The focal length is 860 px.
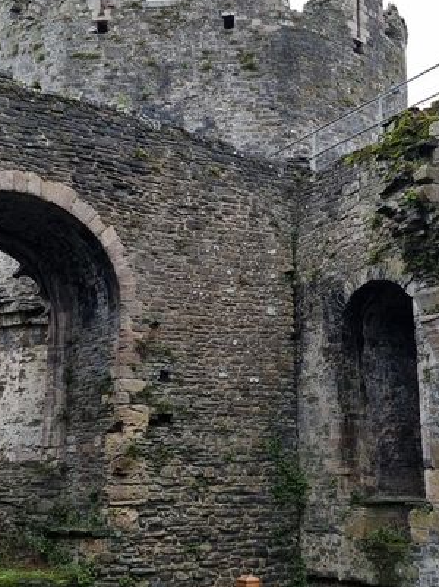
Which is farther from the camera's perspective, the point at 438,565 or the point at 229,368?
the point at 229,368

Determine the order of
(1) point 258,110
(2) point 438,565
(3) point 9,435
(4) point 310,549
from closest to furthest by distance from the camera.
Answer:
(2) point 438,565, (4) point 310,549, (3) point 9,435, (1) point 258,110

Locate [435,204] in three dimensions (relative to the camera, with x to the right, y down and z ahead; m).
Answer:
(2.48, -1.03, 9.88)

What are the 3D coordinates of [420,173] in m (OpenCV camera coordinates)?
(2.34, -1.40, 10.00)

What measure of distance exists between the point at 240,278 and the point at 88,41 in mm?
8006

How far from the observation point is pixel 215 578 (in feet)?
34.4

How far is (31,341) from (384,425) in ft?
19.4

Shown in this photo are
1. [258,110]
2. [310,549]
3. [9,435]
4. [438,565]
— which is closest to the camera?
[438,565]

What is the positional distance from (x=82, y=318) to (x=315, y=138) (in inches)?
277

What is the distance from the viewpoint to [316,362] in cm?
1160

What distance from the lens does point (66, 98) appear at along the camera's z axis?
10.6m

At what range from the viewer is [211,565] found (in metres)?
10.5

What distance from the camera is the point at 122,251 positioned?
1057cm

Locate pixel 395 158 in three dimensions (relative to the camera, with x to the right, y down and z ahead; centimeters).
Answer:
(218, -167, 1062)

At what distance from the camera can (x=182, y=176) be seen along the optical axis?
11384 millimetres

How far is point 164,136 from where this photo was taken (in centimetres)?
1134

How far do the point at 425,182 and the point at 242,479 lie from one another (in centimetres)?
433

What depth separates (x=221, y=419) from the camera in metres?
11.0

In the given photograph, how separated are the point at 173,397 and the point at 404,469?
3206 mm

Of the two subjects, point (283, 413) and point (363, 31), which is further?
point (363, 31)

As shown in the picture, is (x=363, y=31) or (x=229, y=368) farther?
(x=363, y=31)

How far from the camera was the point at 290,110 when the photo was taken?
1685 cm

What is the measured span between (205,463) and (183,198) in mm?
3400
